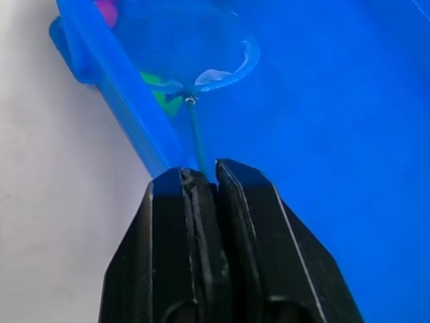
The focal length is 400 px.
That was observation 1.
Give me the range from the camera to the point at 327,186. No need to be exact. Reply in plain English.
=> Seen from the camera, the point at 327,186 lies at a depth of 20 cm.
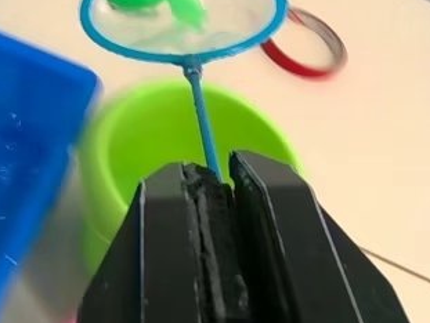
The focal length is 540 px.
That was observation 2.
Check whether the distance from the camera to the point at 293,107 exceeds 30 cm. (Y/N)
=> Y
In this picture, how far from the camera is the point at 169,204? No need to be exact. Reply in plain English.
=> Seen from the camera, the point at 169,204 lies at a depth of 7 cm.
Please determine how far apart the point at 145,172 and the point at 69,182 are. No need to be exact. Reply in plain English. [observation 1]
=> The 3D distance between the point at 145,172 and the point at 69,182 comes to 4 cm.
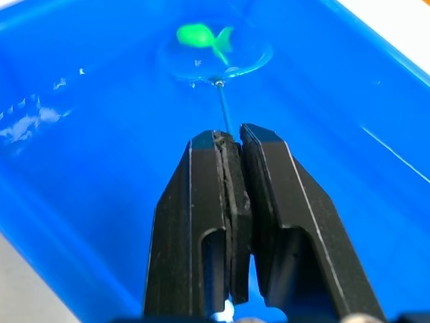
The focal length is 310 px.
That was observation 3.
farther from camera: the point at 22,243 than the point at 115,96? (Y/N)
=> N
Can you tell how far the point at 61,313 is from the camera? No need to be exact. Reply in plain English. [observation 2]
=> The distance from the camera to the point at 61,313 is 27 cm.
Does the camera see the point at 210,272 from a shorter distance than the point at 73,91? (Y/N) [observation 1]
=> Y
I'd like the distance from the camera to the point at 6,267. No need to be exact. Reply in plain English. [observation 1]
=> Measured from the camera, the point at 6,267 is 17 cm away.
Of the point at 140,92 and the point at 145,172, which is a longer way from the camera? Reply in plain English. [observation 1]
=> Looking at the point at 140,92 and the point at 145,172, the one further back is the point at 145,172.
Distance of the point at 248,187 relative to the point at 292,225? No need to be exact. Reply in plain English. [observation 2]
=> Taking depth into account, the point at 292,225 and the point at 248,187 are 1 cm apart.
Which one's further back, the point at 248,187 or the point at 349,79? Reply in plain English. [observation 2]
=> In terms of distance to the camera, between the point at 248,187 and the point at 349,79 the larger belongs to the point at 349,79.
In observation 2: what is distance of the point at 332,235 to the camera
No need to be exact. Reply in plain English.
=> The camera is separated from the point at 332,235 by 7 cm.
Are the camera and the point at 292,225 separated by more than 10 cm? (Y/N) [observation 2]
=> N
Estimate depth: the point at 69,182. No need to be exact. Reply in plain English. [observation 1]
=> The scene depth at the point at 69,182 is 18 cm.
